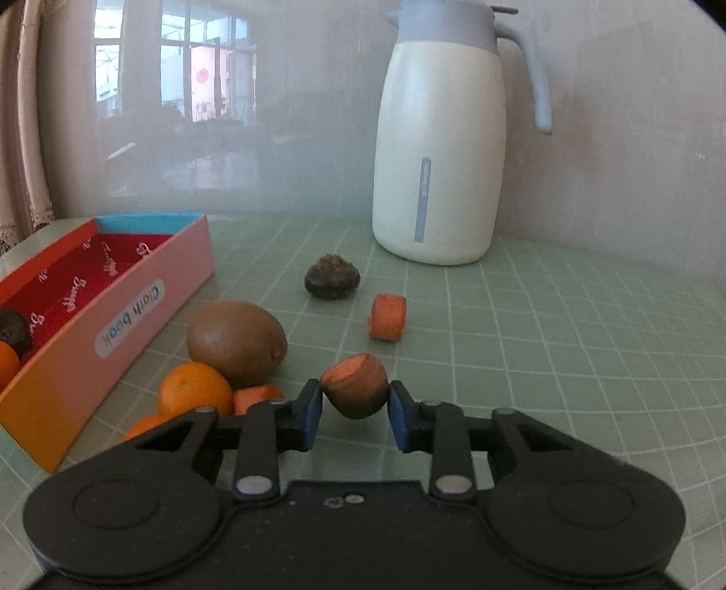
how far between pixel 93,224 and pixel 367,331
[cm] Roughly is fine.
33cm.

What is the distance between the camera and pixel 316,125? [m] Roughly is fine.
0.39m.

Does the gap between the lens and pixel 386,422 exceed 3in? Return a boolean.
True

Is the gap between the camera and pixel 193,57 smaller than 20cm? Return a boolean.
False

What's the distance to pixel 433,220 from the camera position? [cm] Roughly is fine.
29cm.

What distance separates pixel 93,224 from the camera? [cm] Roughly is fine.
29cm.

